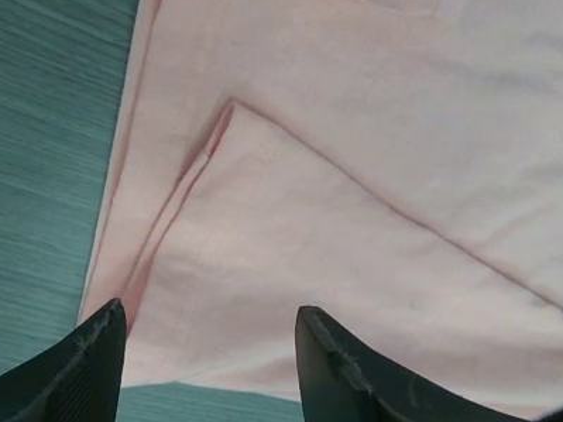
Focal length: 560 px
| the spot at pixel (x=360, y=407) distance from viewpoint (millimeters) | 83 |
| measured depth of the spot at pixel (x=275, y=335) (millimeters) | 267 |
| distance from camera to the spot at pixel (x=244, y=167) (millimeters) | 234 |
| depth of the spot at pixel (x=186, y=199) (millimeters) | 233 |
